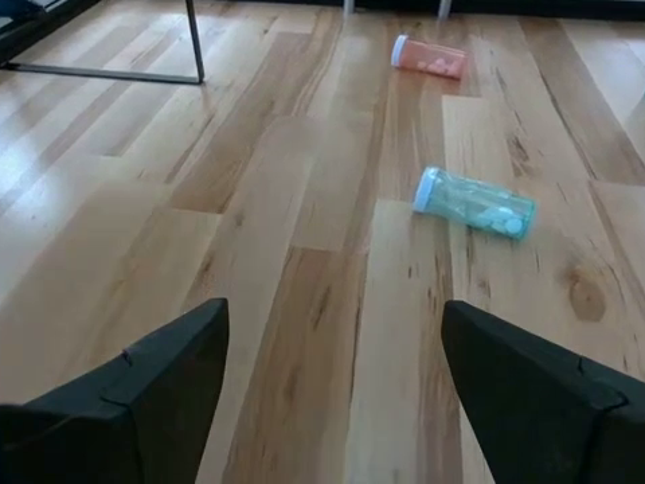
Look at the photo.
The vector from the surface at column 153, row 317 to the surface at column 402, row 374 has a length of 119 millimetres.
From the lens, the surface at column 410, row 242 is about 244 millimetres away.
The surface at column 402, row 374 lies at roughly 189 millimetres from the camera.
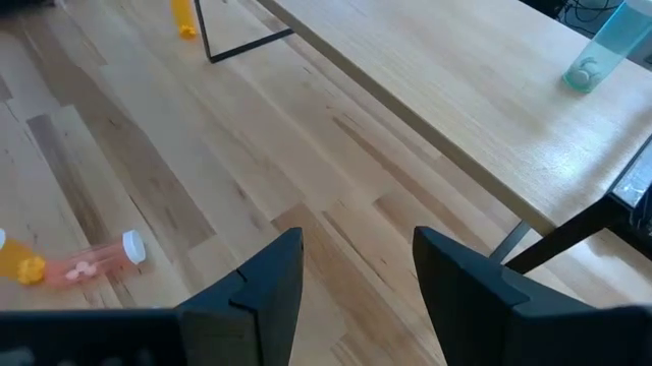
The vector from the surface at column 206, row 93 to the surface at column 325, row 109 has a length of 142 millimetres.
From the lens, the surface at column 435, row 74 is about 221 millimetres away.
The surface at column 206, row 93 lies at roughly 389 millimetres from the camera.
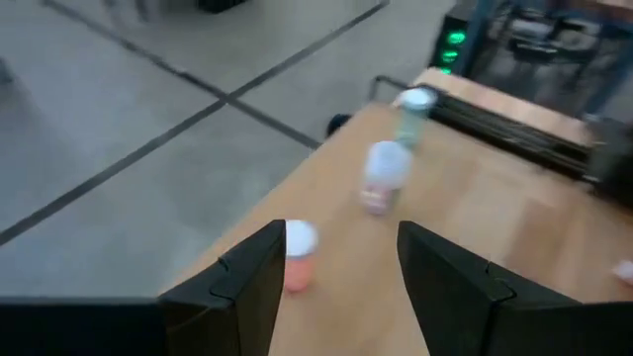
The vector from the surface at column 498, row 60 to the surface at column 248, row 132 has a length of 1743 millimetres.
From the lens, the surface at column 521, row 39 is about 2078 millimetres away.
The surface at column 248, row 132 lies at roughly 1710 millimetres from the camera.
